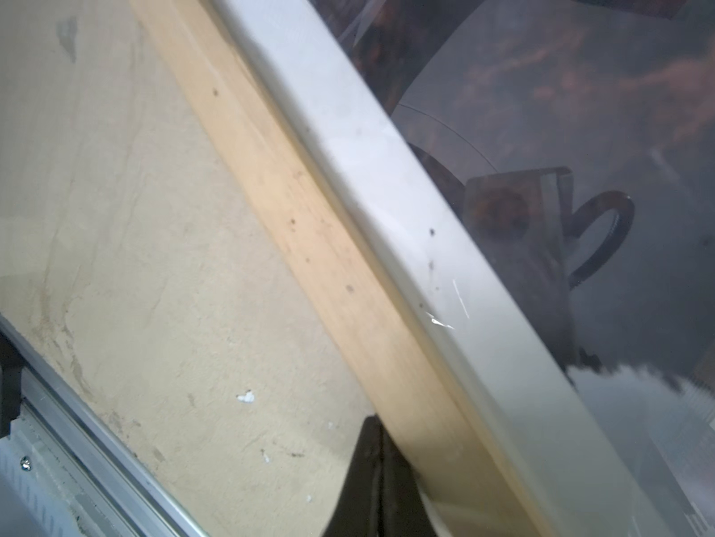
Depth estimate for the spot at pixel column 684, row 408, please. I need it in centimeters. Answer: 6.5 centimeters.
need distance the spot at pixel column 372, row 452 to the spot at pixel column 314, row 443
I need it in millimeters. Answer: The distance is about 45 millimeters.
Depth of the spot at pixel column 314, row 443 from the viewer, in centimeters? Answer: The camera is 11.5 centimeters from the spot at pixel column 314, row 443.
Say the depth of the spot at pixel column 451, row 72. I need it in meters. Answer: The depth is 0.076 meters.
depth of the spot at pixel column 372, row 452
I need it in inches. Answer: 3.0 inches, roughly.
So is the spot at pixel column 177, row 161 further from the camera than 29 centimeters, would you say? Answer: No
